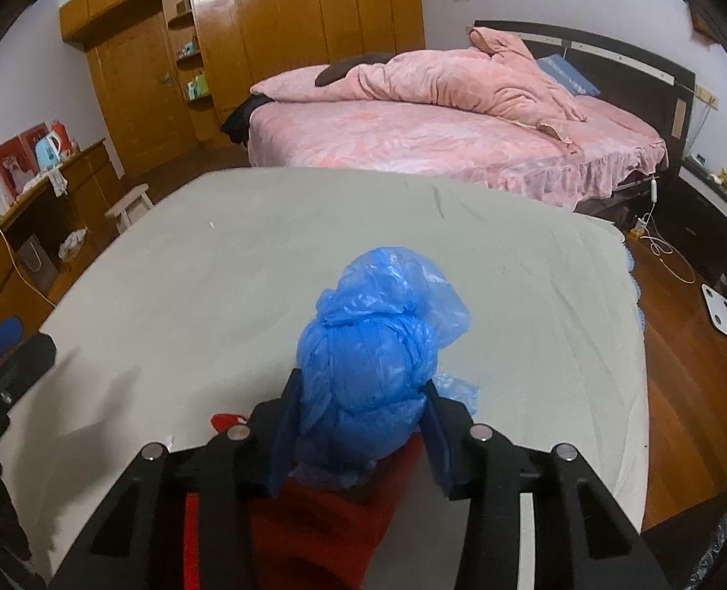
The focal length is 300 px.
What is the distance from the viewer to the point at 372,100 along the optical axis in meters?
0.860

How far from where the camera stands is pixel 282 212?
270mm

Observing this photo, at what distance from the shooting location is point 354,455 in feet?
0.309

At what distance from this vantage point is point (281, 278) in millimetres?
204

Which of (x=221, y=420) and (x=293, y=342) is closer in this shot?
(x=221, y=420)

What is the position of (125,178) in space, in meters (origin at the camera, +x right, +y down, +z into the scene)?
(-2.706, -1.362, 2.405)

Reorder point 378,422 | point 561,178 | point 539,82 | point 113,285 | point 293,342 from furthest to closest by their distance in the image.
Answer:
point 539,82 > point 561,178 > point 113,285 > point 293,342 > point 378,422

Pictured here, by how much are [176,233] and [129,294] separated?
9.3cm

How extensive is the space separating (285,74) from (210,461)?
1.821m

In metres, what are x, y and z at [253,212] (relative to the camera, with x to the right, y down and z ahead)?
(-0.111, -0.084, 0.280)

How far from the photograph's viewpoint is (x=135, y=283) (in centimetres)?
22.9

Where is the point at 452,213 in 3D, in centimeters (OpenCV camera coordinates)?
(7.6, -6.9, 24.0)

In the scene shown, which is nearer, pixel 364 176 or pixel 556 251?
pixel 556 251

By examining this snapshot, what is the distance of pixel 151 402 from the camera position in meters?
0.141

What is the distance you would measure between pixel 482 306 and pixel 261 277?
0.151 m

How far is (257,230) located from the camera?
0.255 metres

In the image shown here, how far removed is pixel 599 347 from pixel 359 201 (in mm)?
229

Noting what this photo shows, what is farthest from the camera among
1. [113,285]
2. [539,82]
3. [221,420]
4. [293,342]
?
[539,82]

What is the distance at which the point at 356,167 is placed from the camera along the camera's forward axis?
0.465 meters

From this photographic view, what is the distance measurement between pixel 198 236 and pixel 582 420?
34.2cm

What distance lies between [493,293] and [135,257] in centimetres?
35.6

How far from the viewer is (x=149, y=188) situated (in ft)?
6.781

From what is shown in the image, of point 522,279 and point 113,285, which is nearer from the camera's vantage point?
point 522,279
